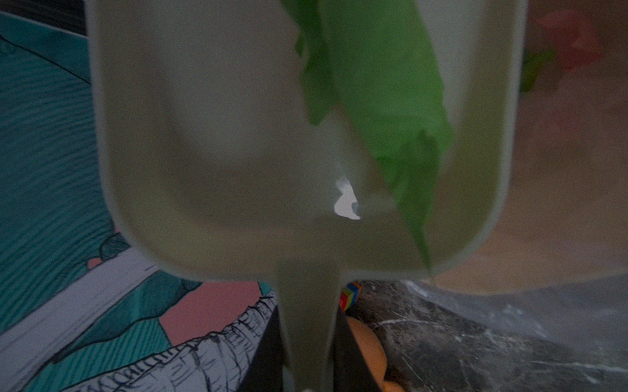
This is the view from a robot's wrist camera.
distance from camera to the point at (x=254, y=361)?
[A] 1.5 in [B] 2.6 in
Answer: [B] 2.6 in
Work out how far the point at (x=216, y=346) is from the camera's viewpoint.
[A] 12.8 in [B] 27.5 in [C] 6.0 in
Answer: [A] 12.8 in
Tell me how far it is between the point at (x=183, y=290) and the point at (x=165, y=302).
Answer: 0.9 in
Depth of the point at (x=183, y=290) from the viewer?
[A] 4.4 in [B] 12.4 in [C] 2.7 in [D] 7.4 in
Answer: [B] 12.4 in
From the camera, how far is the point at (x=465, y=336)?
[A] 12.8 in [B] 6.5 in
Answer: [A] 12.8 in
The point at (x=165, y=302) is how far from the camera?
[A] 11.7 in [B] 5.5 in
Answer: [A] 11.7 in
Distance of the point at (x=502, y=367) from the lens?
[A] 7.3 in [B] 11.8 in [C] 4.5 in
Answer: [B] 11.8 in
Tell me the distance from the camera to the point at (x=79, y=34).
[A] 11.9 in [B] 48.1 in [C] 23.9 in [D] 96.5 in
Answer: [A] 11.9 in
